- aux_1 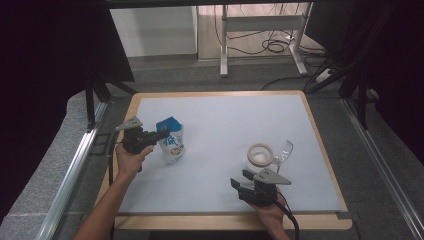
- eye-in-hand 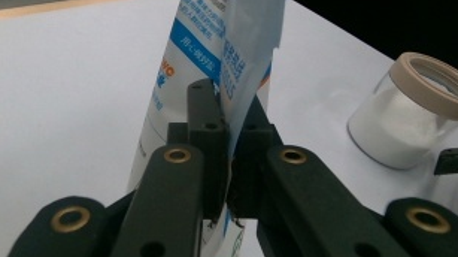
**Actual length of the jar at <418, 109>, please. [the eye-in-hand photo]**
About 11.7 centimetres.

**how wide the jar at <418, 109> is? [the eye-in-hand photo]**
About 7.3 centimetres.

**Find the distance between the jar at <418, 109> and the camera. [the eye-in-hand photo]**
About 28.7 centimetres.

